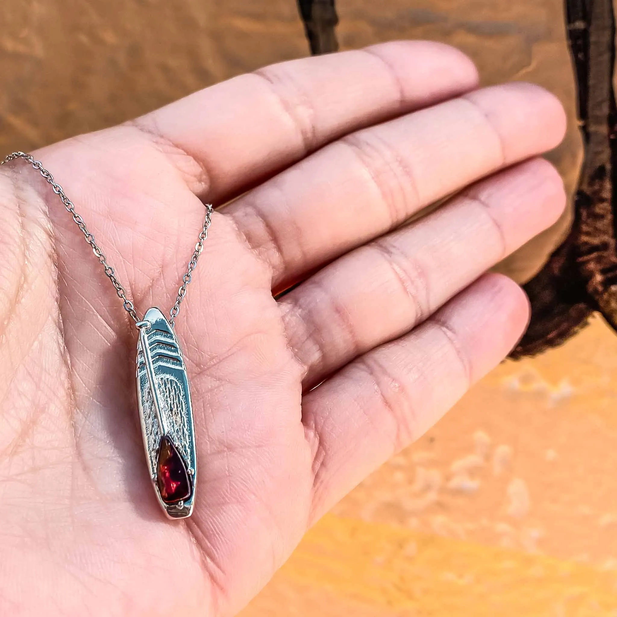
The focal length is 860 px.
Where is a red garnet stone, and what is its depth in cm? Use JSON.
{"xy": [171, 473], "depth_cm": 18.0}
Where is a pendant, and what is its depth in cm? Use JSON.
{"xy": [166, 415], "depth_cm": 18.3}
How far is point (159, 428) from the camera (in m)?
0.18
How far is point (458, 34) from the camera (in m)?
0.25
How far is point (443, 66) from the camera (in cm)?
23.3
